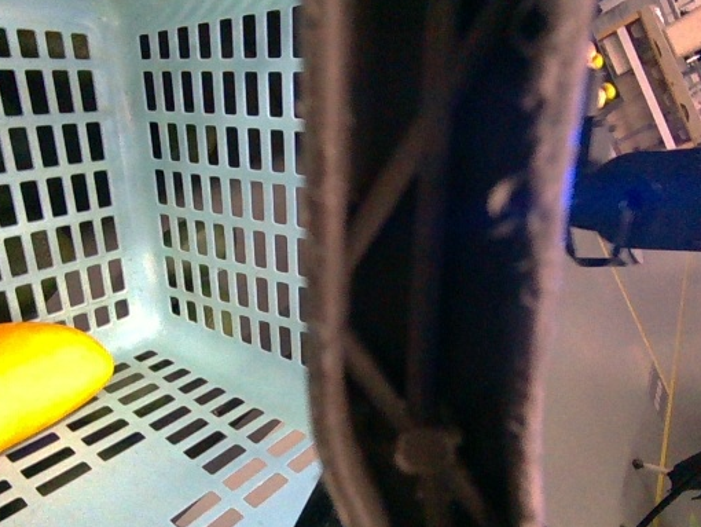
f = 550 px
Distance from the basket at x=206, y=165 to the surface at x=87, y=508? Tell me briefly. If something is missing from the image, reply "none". It's about 178 millimetres.
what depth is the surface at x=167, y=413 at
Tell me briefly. I'd say 293 millimetres.
